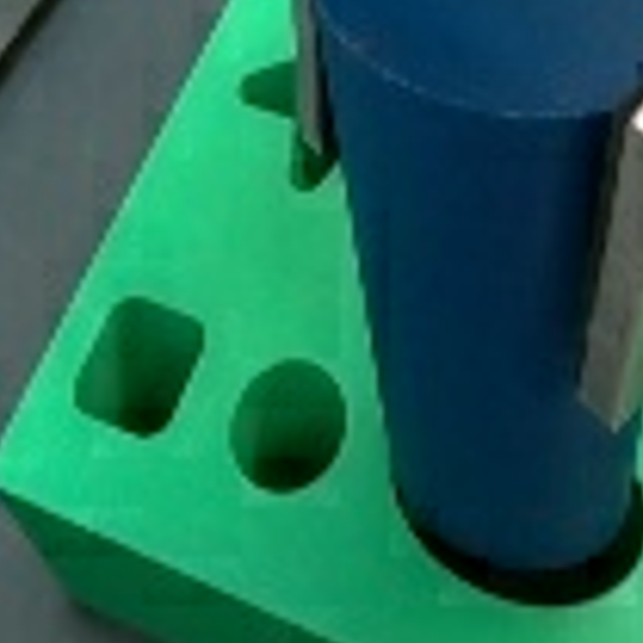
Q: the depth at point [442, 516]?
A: 189 mm
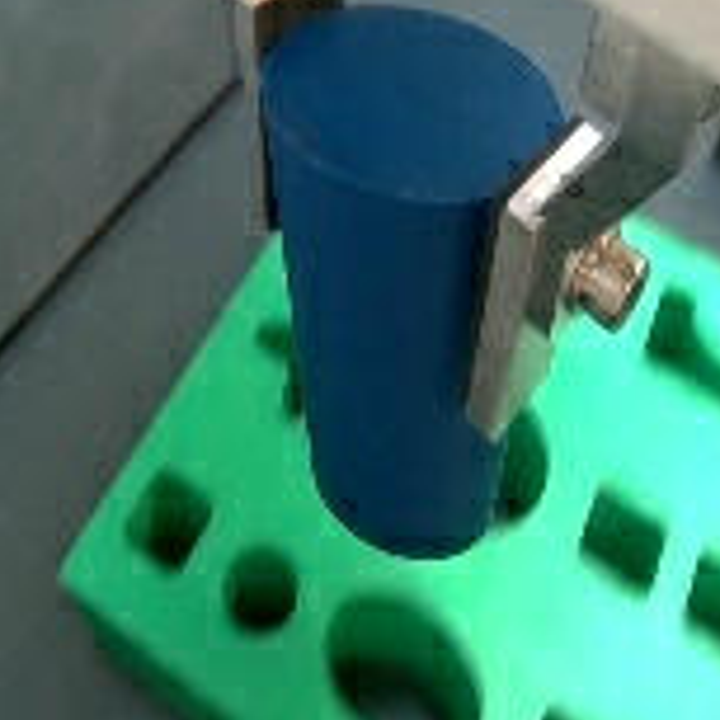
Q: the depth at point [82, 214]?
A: 378 mm
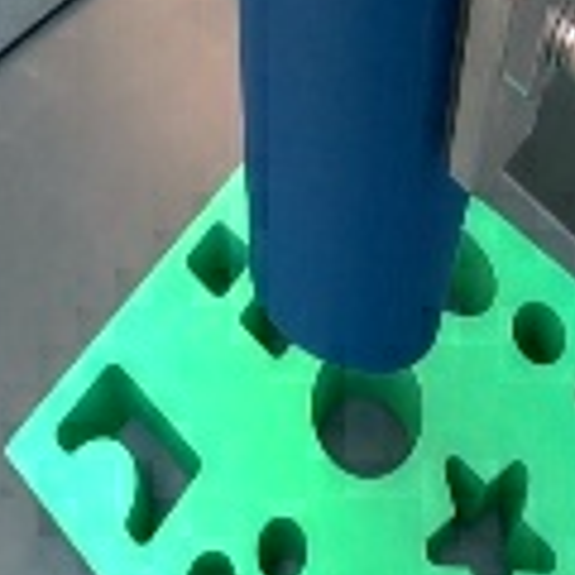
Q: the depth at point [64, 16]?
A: 532 mm
